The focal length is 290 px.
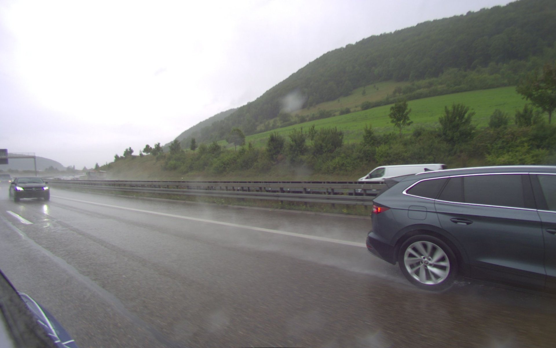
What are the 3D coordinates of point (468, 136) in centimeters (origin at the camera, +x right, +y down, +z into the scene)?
(2086, -378, 3097)

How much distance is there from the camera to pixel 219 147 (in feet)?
217

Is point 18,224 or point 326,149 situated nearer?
point 18,224

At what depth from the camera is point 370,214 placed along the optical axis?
428cm

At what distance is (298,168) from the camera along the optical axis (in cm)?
4219

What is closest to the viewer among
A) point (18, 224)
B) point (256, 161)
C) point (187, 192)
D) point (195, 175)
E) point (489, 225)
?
point (489, 225)

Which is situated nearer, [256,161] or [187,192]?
[187,192]

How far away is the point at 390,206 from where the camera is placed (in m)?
4.12

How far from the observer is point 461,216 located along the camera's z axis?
11.5 ft

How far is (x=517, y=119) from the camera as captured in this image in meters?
28.8

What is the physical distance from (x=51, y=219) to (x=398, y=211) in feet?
40.7

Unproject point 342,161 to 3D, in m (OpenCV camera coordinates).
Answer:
(9.01, -1.46, 37.69)

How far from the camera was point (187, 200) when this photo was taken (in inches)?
706

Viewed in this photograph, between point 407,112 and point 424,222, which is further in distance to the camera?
point 407,112

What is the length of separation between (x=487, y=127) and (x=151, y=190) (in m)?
33.4

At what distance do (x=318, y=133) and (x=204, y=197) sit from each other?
3098 centimetres

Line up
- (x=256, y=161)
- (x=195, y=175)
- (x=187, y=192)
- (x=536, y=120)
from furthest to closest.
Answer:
(x=195, y=175) > (x=256, y=161) > (x=536, y=120) > (x=187, y=192)

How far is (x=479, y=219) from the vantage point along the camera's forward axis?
3.36 m

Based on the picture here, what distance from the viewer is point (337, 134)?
41649mm

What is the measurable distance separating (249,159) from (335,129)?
1670cm

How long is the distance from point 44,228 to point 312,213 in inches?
351

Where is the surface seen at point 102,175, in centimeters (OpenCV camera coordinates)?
(-4406, 48, 7443)

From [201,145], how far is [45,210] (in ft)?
171
